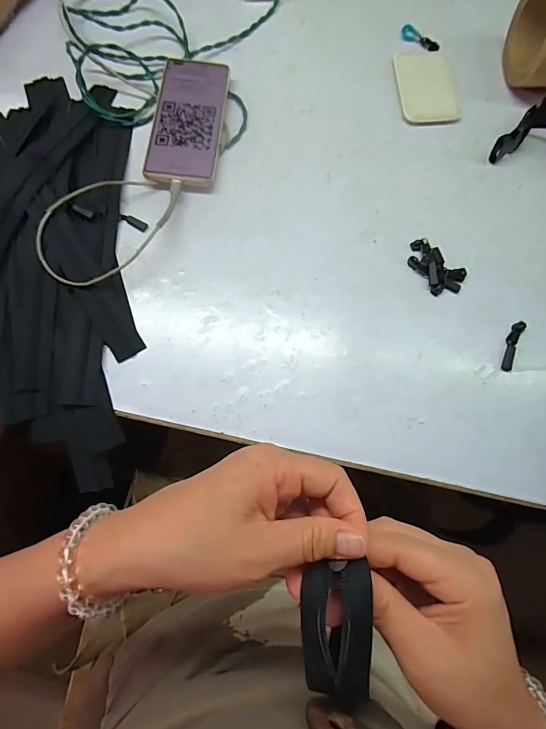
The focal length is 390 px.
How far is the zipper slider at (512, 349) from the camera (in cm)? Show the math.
Opposite edges: (521, 320), (503, 371)
Real size ≈ 5.3 cm
Apparent size = √((521 - 503)² + (371 - 320)²) = 54 px
Depth = focal length × real size / apparent size = 390 × 5.3 / 54 = 38.3 cm
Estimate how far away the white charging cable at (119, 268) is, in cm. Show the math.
Opposite edges: (37, 256), (181, 183)
Real size ≈ 16.8 cm
Apparent size = √((181 - 37)² + (256 - 183)²) = 161 px
Depth = focal length × real size / apparent size = 390 × 16.8 / 161 = 40.7 cm
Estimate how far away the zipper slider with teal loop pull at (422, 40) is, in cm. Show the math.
Opposite edges: (402, 26), (438, 51)
Real size ≈ 5.5 cm
Apparent size = √((438 - 402)² + (51 - 26)²) = 44 px
Depth = focal length × real size / apparent size = 390 × 5.5 / 44 = 48.8 cm
